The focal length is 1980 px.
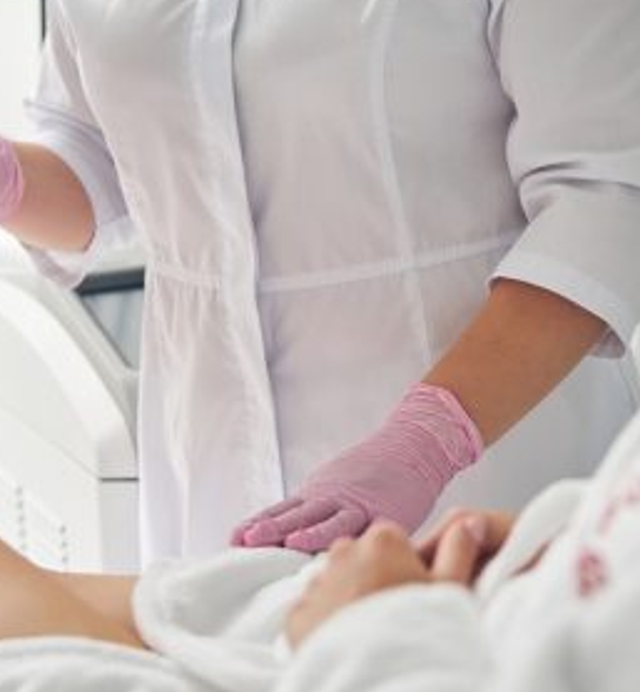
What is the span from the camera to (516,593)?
1.00m

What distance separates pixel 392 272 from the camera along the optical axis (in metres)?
1.57

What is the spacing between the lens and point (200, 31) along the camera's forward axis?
1.55 metres

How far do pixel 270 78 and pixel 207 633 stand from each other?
1.60 feet

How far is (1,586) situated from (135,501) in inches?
26.5

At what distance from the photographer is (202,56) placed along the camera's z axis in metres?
1.54

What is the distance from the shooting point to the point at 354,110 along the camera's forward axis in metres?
1.51

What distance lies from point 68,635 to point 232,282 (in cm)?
48

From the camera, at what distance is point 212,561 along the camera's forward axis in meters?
1.26

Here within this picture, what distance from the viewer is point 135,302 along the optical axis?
7.12 ft

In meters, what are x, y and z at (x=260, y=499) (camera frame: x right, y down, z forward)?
(-0.05, 0.13, 1.65)

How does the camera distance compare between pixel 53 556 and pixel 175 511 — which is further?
pixel 53 556

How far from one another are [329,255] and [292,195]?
0.06m

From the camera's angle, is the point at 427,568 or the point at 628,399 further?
the point at 628,399

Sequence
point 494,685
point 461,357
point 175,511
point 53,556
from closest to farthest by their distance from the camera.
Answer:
point 494,685
point 461,357
point 175,511
point 53,556

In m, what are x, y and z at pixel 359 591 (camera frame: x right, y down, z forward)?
(0.02, 0.13, 1.04)

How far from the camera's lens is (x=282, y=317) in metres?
1.61

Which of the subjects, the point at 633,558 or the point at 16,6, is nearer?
the point at 633,558

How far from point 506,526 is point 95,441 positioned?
31.6 inches

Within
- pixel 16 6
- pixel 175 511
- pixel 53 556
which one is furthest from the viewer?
pixel 16 6

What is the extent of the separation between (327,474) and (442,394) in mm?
105

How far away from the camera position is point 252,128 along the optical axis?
61.1 inches

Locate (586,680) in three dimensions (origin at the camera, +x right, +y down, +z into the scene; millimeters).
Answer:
(107, 134, 806)
